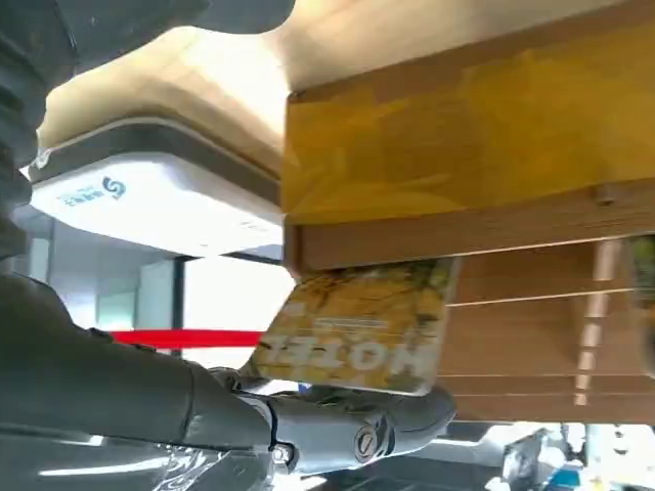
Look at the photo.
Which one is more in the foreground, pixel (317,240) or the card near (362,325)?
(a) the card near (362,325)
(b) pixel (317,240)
a
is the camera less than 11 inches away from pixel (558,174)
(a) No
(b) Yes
b
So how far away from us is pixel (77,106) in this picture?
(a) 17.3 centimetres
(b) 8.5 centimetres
a
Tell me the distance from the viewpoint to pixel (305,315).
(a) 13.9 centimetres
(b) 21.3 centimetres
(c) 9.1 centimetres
a
